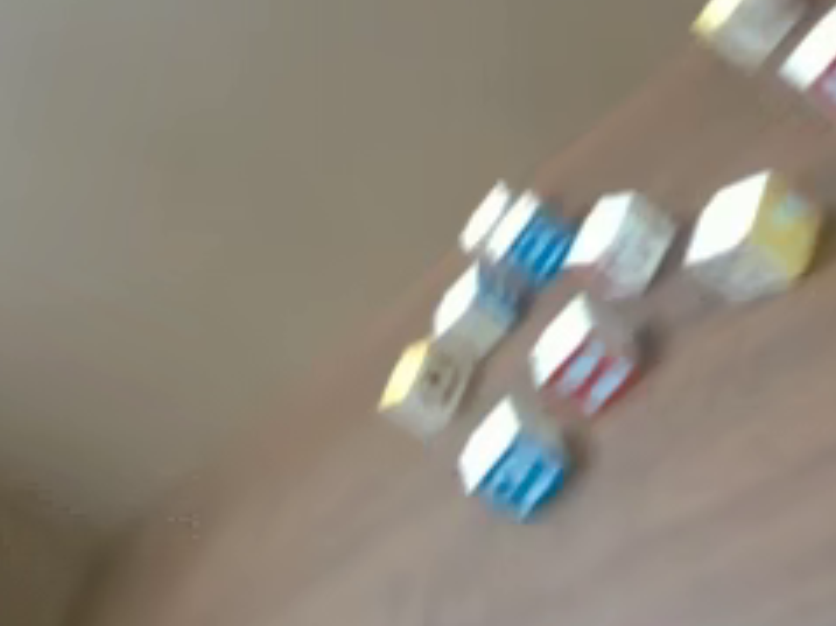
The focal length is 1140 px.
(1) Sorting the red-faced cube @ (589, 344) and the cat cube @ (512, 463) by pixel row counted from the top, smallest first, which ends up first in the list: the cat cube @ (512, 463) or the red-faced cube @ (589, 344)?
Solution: the red-faced cube
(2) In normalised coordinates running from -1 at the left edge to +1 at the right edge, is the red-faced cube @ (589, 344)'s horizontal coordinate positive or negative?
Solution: positive
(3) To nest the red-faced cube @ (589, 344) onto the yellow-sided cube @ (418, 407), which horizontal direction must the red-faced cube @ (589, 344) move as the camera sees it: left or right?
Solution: left
